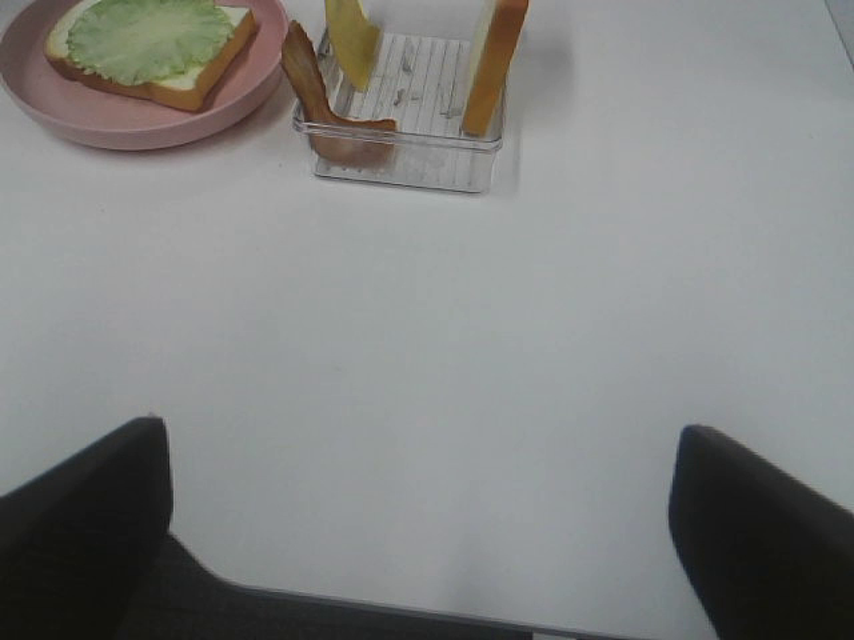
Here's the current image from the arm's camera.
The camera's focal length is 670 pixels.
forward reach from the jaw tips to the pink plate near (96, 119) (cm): 38.7
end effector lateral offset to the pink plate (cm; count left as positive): 22.3
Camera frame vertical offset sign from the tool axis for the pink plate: up
